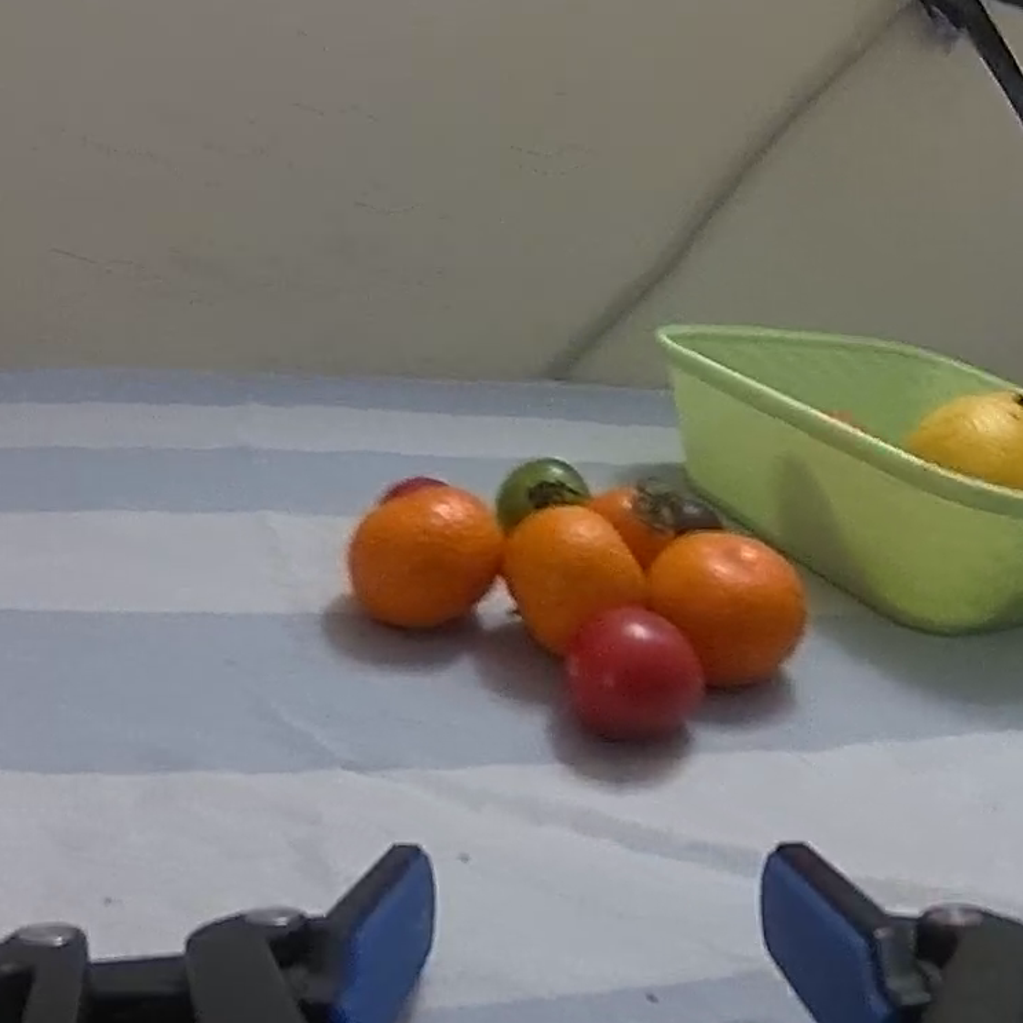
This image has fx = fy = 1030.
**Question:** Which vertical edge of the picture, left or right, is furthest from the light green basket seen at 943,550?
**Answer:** left

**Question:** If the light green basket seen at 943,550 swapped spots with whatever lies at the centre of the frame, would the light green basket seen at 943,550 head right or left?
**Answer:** left

